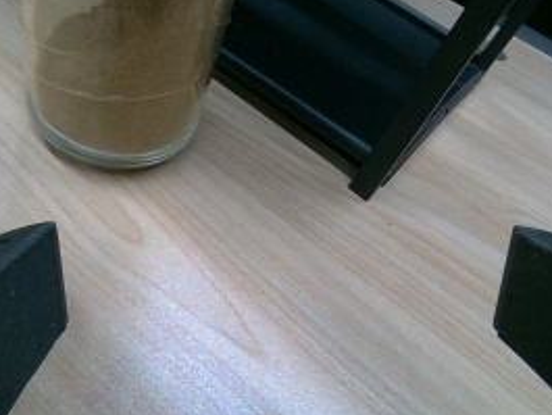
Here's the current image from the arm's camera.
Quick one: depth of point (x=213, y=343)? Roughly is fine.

Its depth is about 9 cm.

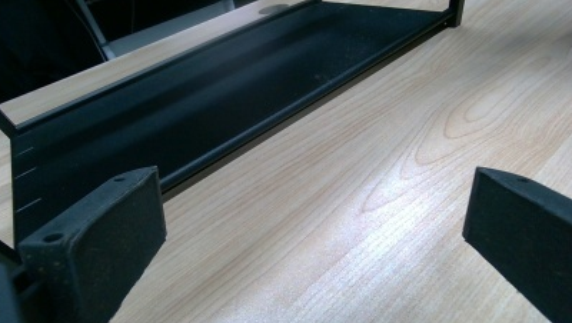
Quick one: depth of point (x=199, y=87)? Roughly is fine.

Its depth is about 26 cm.

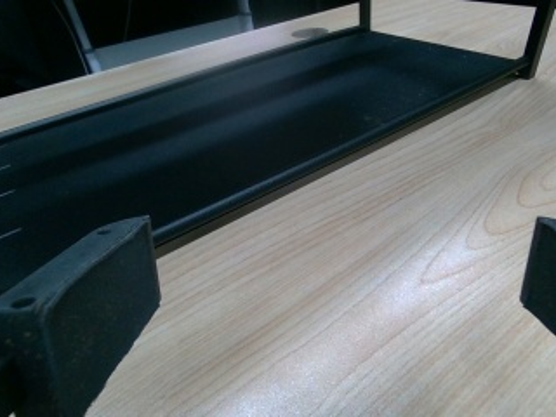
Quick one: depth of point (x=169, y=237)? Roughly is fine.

Its depth is about 18 cm.

